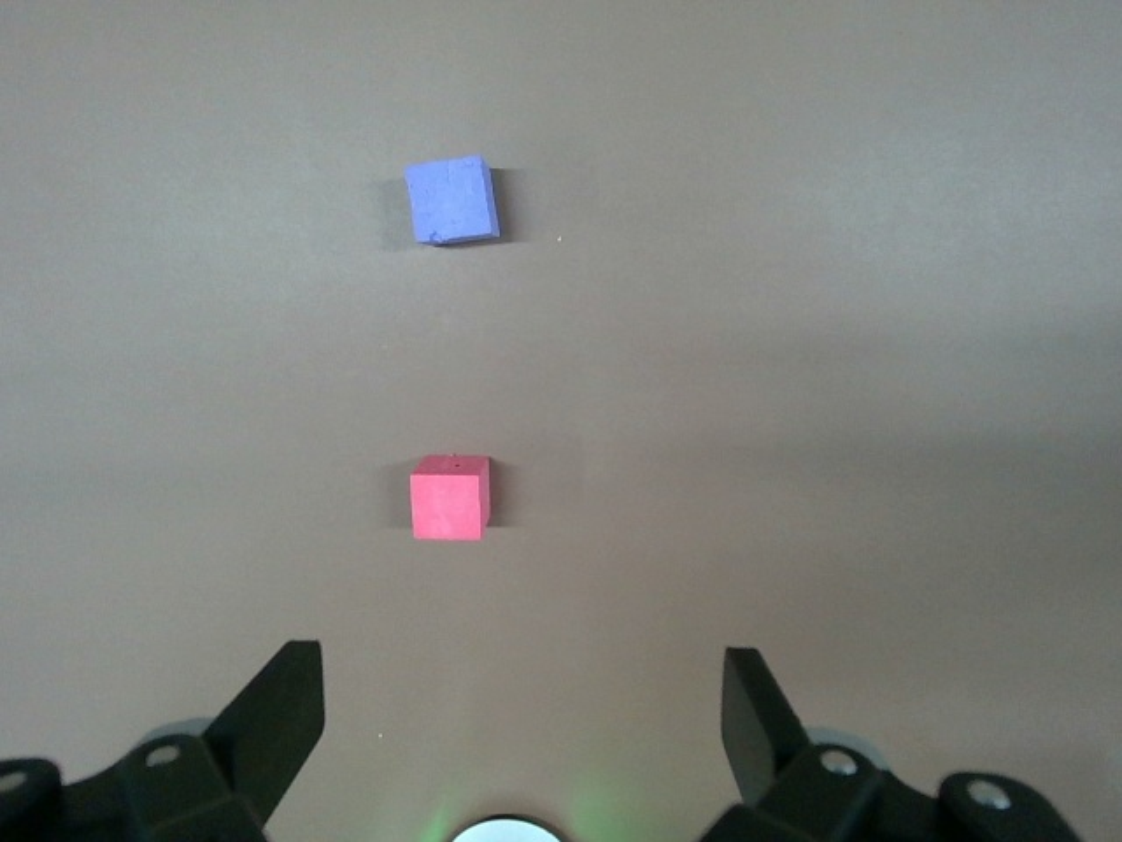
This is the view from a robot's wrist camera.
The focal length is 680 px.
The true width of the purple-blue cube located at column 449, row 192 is 6 cm.
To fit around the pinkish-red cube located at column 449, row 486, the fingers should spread 7 cm.
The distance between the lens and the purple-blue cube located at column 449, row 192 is 53 cm.
